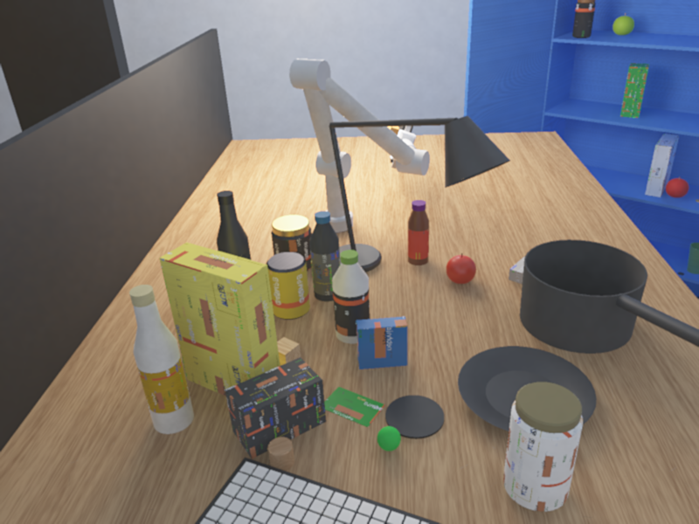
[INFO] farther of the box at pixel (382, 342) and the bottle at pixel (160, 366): box
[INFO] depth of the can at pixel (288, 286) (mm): 1074
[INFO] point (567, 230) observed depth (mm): 1386
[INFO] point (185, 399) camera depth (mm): 864
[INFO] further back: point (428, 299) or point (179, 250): point (428, 299)
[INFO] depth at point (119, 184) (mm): 1236
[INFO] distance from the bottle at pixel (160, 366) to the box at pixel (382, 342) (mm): 345
